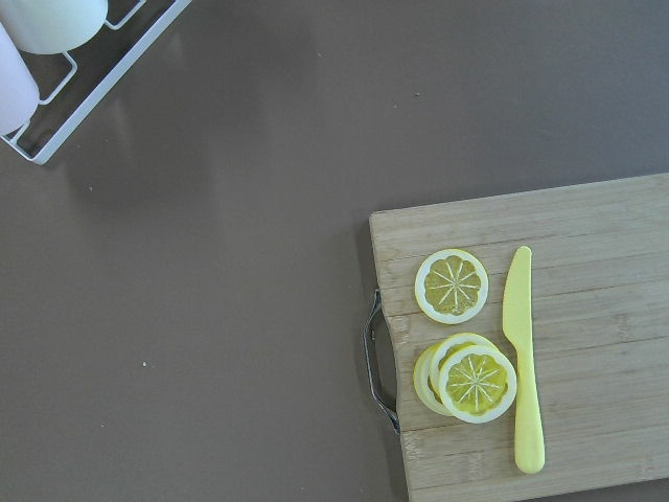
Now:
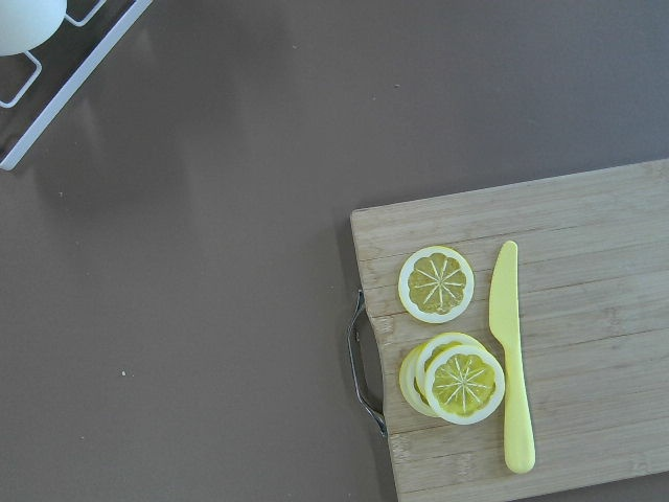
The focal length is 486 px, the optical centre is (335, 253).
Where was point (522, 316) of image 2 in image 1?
[534, 319]
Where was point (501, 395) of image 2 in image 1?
[513, 396]
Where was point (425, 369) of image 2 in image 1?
[440, 368]
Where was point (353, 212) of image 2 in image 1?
[373, 214]
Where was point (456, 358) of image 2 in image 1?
[469, 358]
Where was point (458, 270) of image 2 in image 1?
[473, 273]
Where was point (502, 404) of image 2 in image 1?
[513, 404]
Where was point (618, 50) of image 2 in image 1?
[631, 66]
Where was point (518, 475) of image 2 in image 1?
[528, 475]
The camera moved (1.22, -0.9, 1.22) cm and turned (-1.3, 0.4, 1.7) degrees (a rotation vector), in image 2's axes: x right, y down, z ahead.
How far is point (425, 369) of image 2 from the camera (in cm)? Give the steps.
In image 1: (440, 368)
Lens distortion: small
With the camera's turn undone = (440, 368) rotated by (1.3, -0.4, -1.7) degrees = (439, 353)
Disparity in y = 353 - 369 = -16 px
Pixels from centre = 353 - 253 = 100 px
Depth = (focal length · move down - pixels from centre · move ahead) / disparity = (486 · (-0.9) - 100 · 1.22) / (-16) = (-437.4 - 122) / (-16) = -559.4 / (-16) = 35.0 cm
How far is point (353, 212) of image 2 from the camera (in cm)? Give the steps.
In image 1: (373, 214)
Lens distortion: small
With the camera's turn undone = (373, 214) rotated by (1.3, -0.4, -1.7) degrees = (368, 202)
Disparity in x = 368 - 353 = 15 px
Pixels from centre = 368 - 335 = 33 px
Depth = (focal length · move right - pixels from centre · move ahead) / disparity = (486 · 1.22 - 33 · 1.22) / 15 = (592.92 - 40.26) / 15 = 552.66 / 15 = 36.8 cm
